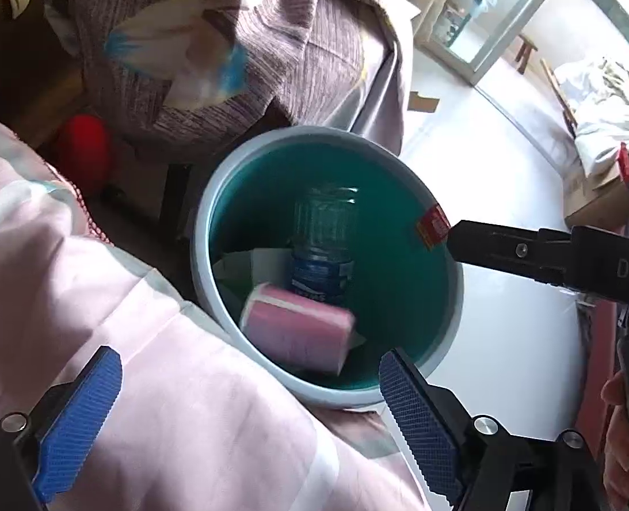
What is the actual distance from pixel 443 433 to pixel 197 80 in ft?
0.855

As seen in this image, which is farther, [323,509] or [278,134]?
[278,134]

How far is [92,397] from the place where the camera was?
79 mm

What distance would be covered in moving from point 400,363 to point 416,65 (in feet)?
4.979

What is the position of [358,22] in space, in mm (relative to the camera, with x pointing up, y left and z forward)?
(271, -65, 352)

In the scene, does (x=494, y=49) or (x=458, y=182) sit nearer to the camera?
(x=458, y=182)

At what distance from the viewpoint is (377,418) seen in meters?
0.236

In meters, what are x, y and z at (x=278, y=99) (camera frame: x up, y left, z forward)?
(0.129, 0.026, 0.273)

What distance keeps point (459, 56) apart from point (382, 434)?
1708 mm

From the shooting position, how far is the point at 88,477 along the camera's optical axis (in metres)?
0.095

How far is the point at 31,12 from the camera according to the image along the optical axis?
28.3 centimetres

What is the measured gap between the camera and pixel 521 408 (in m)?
0.844

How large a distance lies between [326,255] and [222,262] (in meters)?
0.115

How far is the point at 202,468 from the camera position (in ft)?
0.387

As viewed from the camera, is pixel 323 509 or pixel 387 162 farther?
pixel 387 162

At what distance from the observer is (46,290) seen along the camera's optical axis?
0.357 ft

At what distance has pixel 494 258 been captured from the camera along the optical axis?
13.6 cm
